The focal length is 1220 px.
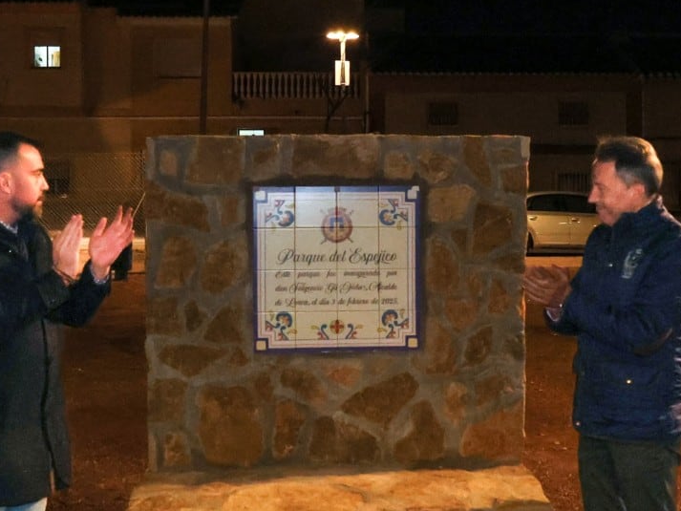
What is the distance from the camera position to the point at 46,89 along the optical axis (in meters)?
33.8

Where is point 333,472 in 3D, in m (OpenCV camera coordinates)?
(-0.02, 0.79, 4.50)

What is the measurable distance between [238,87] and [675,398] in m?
30.6

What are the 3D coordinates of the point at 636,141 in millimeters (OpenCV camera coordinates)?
(1059, -407, 4304)

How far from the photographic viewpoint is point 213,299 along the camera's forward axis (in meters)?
4.52

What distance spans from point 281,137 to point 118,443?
4127mm

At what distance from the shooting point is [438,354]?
4572mm

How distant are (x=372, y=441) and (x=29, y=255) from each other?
142 centimetres

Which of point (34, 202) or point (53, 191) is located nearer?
point (34, 202)

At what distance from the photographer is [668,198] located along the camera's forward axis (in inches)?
1232

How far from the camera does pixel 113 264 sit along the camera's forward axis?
13.6 feet

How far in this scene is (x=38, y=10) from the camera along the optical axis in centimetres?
3355

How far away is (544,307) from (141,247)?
70.7ft

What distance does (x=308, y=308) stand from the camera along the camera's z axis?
4.50 metres

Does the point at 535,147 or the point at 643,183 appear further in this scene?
the point at 535,147

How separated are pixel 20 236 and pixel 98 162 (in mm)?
28161

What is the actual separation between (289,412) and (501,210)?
1087 mm

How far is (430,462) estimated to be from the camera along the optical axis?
459cm

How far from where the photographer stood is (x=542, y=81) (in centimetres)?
3324

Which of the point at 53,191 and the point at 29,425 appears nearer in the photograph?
the point at 29,425

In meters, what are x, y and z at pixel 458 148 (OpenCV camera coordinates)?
(0.44, -0.40, 4.53)
